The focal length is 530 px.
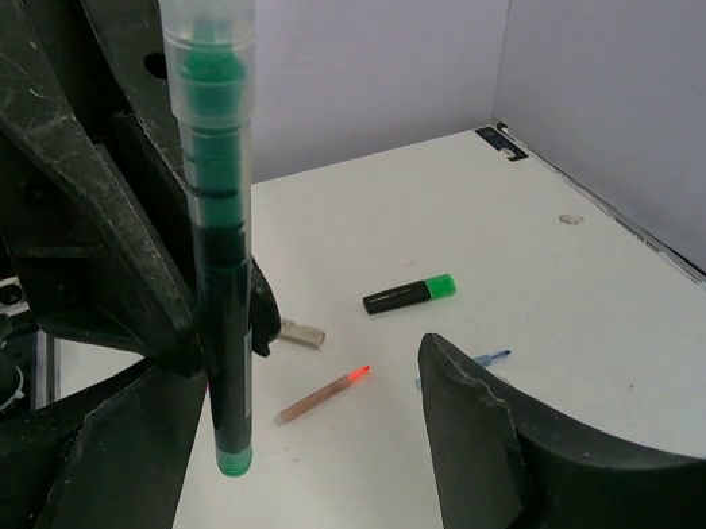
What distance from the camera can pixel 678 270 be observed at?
63.4 centimetres

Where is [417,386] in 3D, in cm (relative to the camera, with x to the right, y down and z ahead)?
(6.4, 12.1, 52.1)

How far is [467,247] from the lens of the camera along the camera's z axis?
675 millimetres

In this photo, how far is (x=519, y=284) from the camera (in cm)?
62.3

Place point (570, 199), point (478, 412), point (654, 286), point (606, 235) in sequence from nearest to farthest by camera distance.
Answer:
point (478, 412) → point (654, 286) → point (606, 235) → point (570, 199)

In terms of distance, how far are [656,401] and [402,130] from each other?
0.569 meters

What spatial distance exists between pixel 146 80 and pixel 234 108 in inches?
3.00

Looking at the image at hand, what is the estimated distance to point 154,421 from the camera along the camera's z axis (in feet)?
0.343

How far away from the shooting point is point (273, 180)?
80.4 cm

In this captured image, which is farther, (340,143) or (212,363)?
(340,143)

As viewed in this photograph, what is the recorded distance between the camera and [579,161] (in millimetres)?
792

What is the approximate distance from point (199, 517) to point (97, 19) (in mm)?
406

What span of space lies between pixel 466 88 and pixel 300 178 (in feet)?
1.070

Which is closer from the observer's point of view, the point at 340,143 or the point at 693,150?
the point at 693,150

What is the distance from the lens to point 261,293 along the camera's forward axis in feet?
0.346

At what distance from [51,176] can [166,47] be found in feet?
0.201

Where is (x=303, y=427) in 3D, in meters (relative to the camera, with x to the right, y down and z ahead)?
(-0.047, 0.153, 0.490)

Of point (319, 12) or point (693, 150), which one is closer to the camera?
point (693, 150)

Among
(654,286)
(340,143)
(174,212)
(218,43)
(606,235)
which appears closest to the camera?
(218,43)

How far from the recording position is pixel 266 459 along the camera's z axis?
1.529 ft

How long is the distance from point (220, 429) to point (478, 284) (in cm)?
53.3

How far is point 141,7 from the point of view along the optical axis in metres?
0.142

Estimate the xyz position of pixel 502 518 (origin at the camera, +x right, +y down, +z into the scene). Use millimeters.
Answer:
(23, 39, 79)
